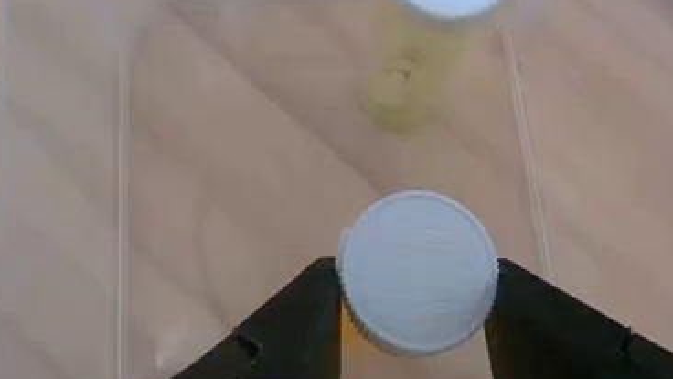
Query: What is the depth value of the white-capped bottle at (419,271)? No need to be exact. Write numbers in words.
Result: three inches
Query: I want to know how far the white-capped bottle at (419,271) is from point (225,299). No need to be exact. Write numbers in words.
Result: three inches
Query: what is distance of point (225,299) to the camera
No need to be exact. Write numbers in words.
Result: six inches
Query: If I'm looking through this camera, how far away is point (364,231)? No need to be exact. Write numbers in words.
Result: four inches
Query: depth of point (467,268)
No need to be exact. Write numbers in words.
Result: four inches
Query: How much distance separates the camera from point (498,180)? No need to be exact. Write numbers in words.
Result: seven inches
